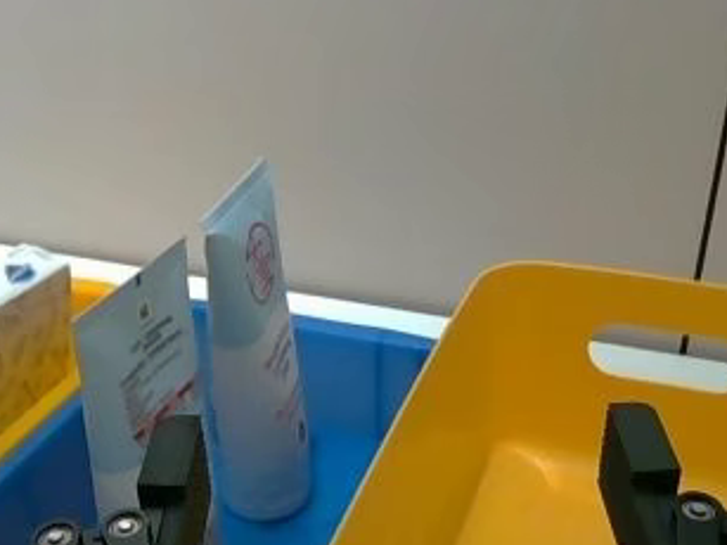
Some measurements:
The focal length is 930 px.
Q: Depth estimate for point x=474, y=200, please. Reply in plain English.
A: Around 0.581 metres.
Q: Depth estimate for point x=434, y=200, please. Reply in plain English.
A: Around 0.591 metres.
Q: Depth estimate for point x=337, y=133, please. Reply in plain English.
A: Around 0.593 metres.
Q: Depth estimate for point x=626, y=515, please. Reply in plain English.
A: Around 0.165 metres.
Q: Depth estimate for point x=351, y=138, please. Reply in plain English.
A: Around 0.591 metres.
